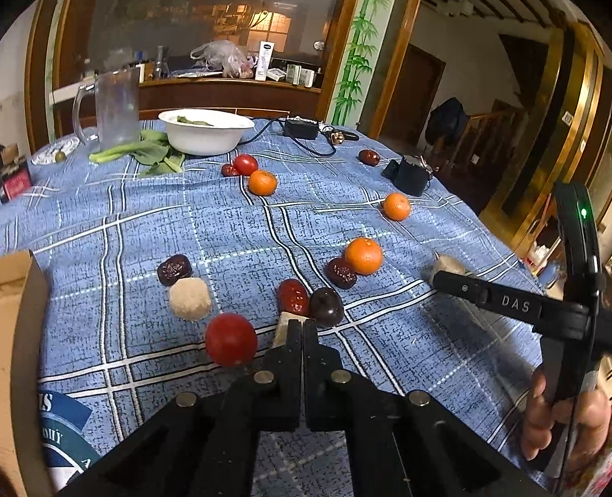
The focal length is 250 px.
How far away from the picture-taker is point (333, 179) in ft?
1.19

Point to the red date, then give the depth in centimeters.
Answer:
[293,296], 16.1 centimeters

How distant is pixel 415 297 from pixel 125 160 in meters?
0.42

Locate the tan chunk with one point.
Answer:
[284,327]

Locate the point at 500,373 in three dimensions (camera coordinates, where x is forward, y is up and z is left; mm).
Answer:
(153, -110, -178)

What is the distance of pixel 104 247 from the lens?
166 mm

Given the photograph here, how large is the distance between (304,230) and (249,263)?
2.75 inches

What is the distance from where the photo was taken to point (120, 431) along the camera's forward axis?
0.257ft

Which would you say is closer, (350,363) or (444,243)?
(350,363)

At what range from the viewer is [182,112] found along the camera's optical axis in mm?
338

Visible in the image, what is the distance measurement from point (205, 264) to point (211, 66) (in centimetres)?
95.5

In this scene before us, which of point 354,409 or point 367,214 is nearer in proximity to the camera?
point 354,409

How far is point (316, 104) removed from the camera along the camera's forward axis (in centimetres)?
86.2

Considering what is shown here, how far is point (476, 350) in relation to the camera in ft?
0.56

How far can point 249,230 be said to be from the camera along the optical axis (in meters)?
0.23

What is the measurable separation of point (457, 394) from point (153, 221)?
0.29 metres

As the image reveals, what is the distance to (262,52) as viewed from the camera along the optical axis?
68.2 cm

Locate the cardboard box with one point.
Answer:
(3, 312)

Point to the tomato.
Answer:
(231,340)

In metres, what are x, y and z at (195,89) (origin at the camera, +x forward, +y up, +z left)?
(0.686, 0.565, 0.383)

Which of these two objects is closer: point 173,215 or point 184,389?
point 184,389
